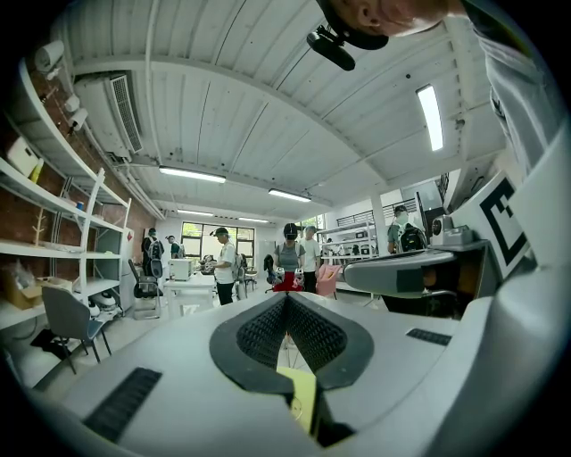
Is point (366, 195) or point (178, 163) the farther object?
point (366, 195)

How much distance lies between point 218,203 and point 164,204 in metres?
2.218

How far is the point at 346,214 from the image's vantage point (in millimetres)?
6708

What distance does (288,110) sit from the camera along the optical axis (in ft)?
4.339

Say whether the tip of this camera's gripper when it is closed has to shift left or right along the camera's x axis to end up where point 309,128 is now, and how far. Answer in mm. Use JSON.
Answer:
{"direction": "right", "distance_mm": 361}

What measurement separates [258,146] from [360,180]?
8.948 feet

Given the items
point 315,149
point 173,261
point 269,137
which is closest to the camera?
point 173,261

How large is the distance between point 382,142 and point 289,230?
240.4 centimetres

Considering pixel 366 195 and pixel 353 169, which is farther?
pixel 366 195

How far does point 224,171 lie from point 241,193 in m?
1.139

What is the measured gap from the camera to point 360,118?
1.529m

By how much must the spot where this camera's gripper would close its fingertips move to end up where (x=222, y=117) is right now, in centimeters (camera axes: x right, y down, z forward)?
(-91.0, -162.1, 139.9)

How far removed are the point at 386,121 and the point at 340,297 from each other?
151.56 inches

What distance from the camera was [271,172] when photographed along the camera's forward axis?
3.023m

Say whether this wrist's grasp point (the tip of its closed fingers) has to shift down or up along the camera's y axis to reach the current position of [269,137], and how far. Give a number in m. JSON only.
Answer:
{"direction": "up", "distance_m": 1.537}

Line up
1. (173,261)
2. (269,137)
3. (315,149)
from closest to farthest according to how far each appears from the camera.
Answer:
(173,261), (269,137), (315,149)

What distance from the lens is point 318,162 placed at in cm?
264.1

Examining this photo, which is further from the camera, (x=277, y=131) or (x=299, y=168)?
(x=299, y=168)

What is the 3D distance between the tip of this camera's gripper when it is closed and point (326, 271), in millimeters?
3333

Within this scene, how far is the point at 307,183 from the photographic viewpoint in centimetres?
354.1

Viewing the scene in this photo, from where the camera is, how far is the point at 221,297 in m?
1.812

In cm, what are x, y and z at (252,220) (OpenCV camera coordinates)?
(-155.7, -26.8, 611.8)

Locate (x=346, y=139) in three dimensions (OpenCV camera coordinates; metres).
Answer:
(1.041, -1.490, 1.952)

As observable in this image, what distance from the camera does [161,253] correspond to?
264.2cm

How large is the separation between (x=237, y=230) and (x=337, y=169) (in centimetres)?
499.3

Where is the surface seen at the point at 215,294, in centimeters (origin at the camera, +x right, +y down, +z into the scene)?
(-221.6, 213.4, 371.3)

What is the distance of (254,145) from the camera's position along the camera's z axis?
2.165 meters
